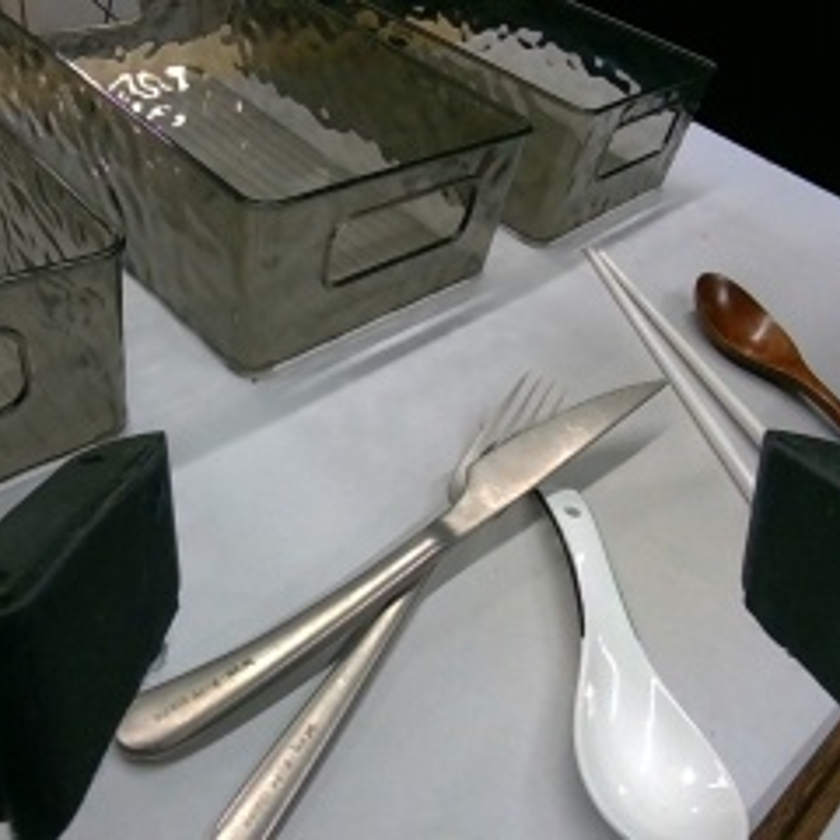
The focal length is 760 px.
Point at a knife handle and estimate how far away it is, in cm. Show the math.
Location: (176, 708)
Edge pixels: (124, 745), (450, 527)
Span in the image = √((450 - 124)² + (745 - 527)²) = 392 px
True span ≈ 11.3 cm
Depth = focal length · true span / span in the image = 760 · 11.3 / 392 = 21.9 cm
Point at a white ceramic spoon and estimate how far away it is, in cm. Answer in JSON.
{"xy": [656, 778], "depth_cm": 19.9}
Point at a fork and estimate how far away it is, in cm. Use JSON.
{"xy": [264, 796], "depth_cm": 19.0}
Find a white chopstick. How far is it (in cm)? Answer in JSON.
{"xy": [631, 302], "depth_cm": 38.8}
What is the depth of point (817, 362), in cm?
38.4
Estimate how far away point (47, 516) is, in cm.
7.2
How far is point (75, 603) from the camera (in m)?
0.07
